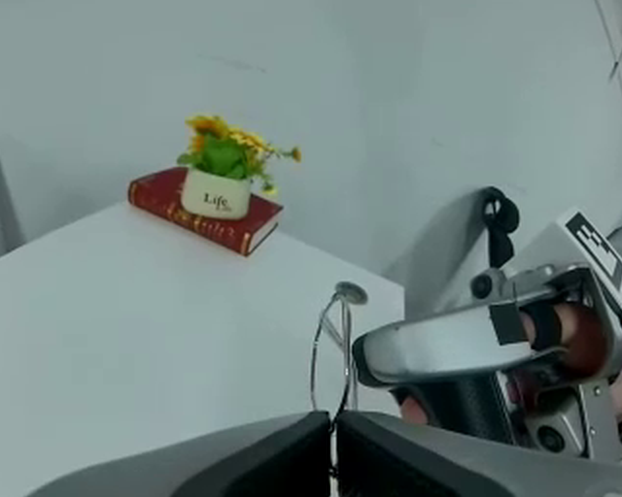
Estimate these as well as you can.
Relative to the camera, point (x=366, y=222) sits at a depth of 111.5 centimeters.
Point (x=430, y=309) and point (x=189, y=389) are 177.7 centimeters apart.
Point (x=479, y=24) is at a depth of 78.1 centimeters.
